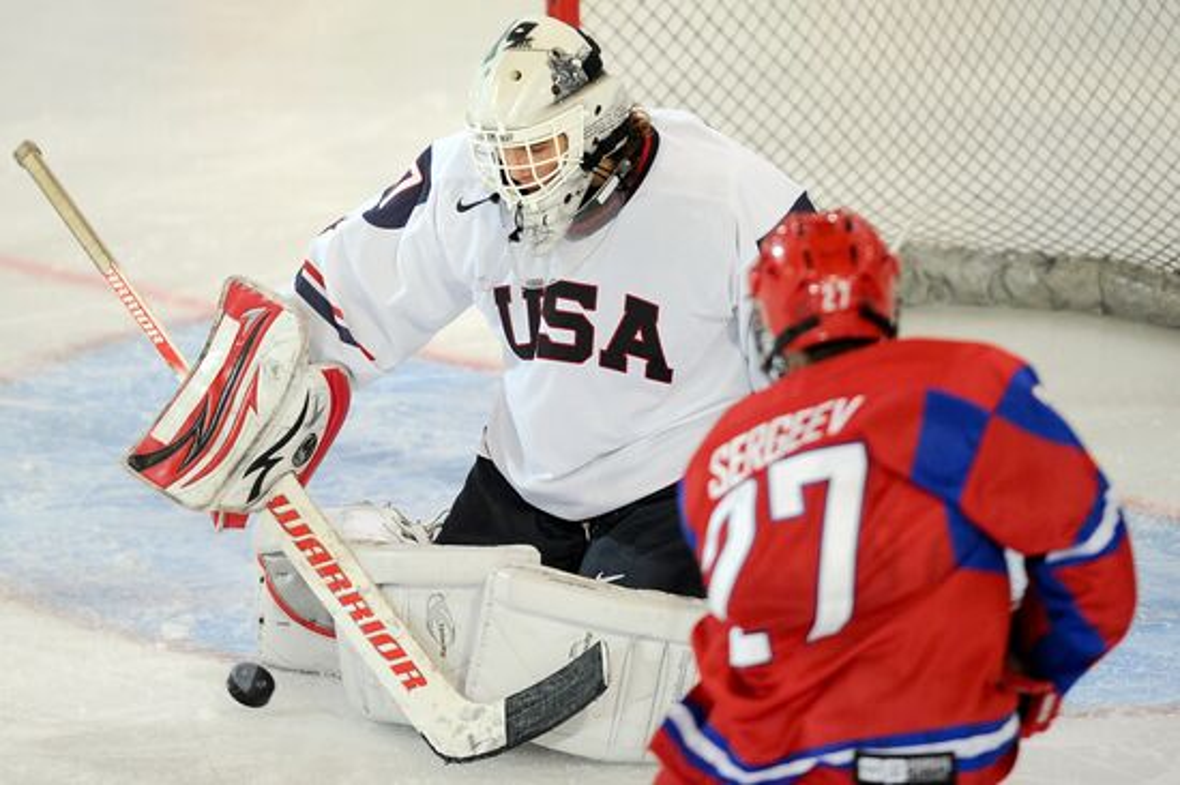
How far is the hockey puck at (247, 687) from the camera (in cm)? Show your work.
Endpoints: (226, 684), (275, 684)
Real span: about 7.8 cm
Span in the image = 275 - 226 = 49 px
Focal length: about 13320 px
Depth = focal length * real span / span in the image = 13320 * 7.8 / 49 = 2120.3 cm
